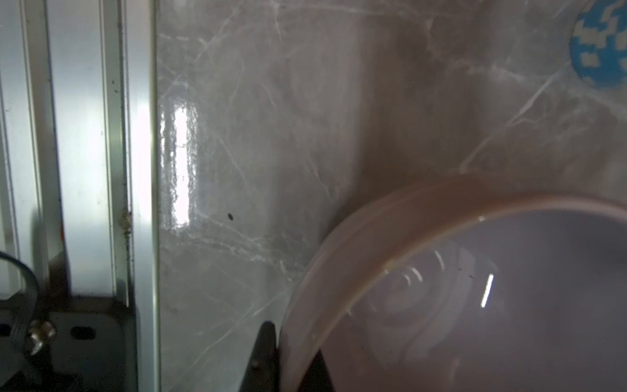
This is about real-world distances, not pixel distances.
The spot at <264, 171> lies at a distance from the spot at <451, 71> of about 8.7 cm.
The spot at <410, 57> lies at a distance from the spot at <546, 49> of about 5.7 cm.
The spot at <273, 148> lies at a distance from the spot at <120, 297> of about 9.4 cm.
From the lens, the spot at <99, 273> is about 12.4 cm away.
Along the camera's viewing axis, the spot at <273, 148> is 12.1 cm out.
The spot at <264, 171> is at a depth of 12.3 cm.
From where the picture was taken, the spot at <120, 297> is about 12.8 cm away.
